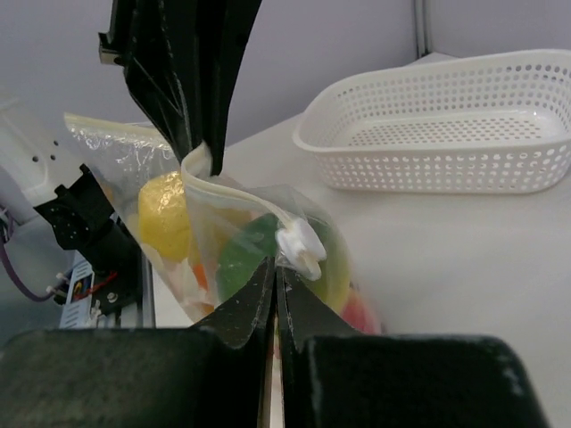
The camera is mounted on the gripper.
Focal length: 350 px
If you measured straight from the spot at pixel (x=80, y=224) to the spot at pixel (x=324, y=94) with a ruler, what would you get? -> Approximately 41 centimeters.
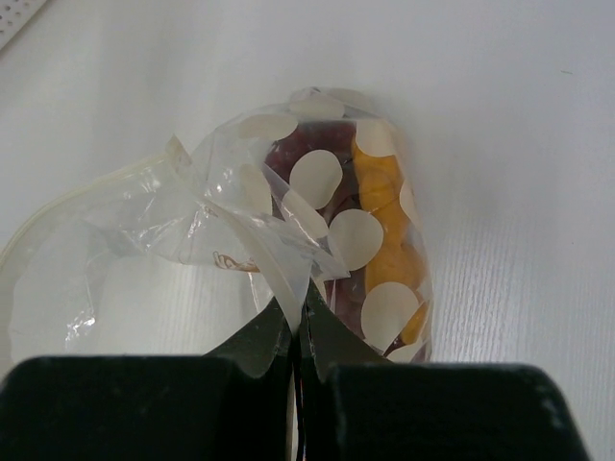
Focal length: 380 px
If you measured straight from the spot at pixel (x=308, y=44) to the spot at pixel (x=162, y=64) with a ruler, what would you get? -> Approximately 12 centimeters.
